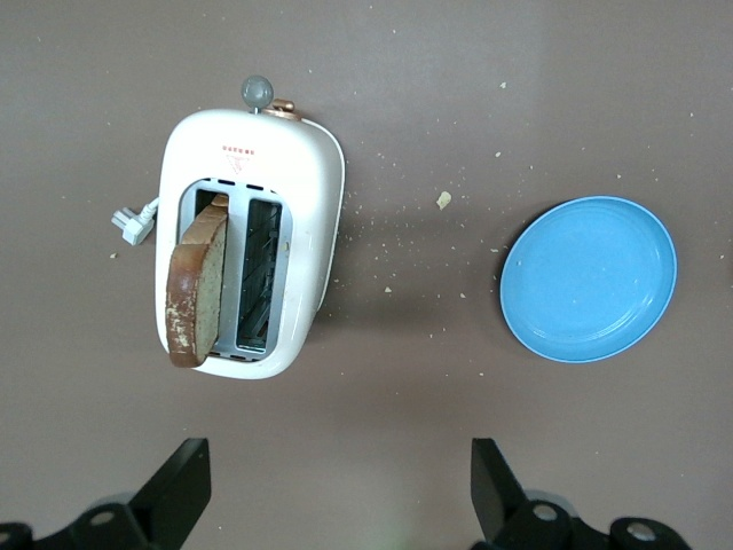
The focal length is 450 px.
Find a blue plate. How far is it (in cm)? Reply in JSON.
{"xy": [588, 279], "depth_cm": 51.8}
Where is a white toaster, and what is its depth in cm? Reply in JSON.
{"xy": [308, 183], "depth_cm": 33.5}
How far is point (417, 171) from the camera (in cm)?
48.7
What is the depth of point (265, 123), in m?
0.326
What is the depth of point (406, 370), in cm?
56.2
